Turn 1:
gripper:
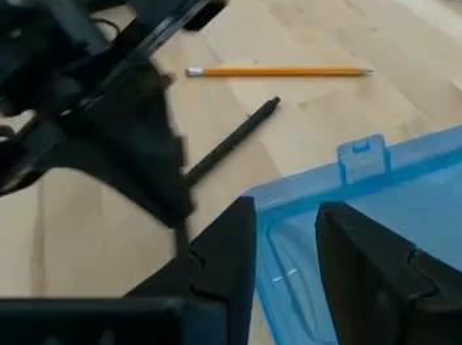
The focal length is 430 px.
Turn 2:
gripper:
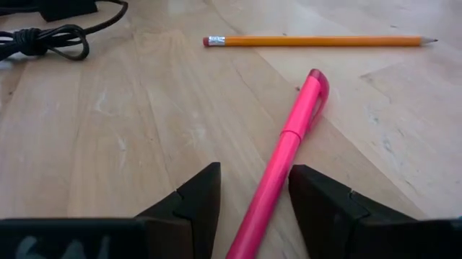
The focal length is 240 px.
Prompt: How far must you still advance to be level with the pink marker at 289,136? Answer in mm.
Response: 7

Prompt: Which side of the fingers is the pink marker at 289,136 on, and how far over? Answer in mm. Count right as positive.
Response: 17

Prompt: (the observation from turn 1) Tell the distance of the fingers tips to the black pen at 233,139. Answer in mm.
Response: 257

